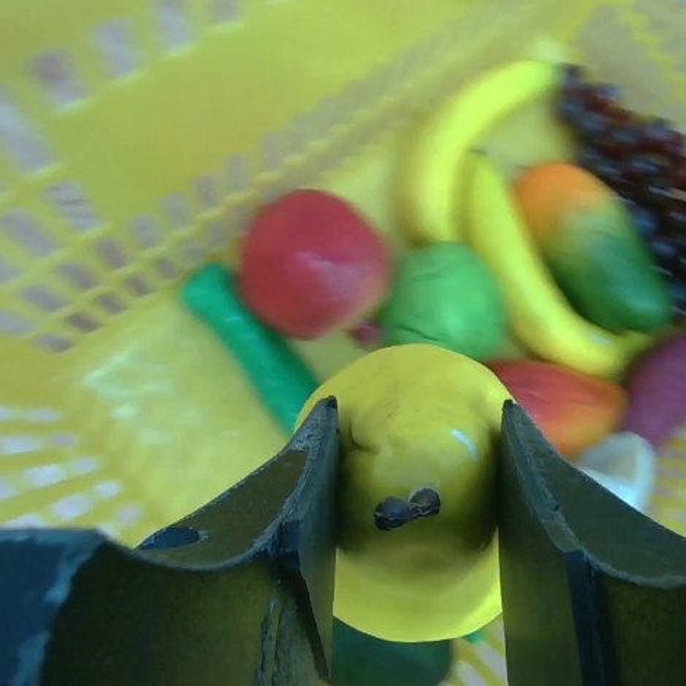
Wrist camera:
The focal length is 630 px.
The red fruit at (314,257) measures 68 millimetres across.
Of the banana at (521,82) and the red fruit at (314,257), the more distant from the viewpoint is the banana.
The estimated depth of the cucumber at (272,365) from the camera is 311 millimetres.
